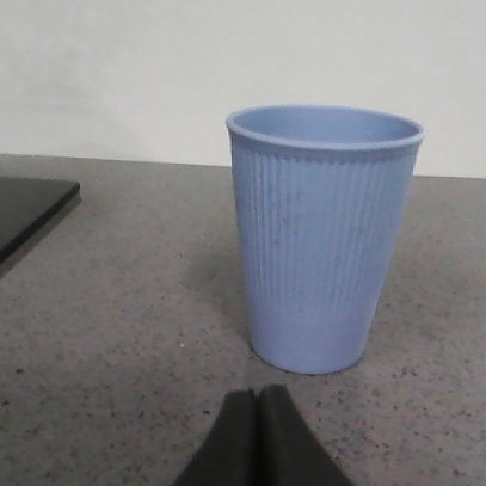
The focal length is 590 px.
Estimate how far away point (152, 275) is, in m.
0.36
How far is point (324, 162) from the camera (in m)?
0.21
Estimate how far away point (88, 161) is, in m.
0.58
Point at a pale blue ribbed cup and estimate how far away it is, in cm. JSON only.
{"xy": [323, 172], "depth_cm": 21.6}
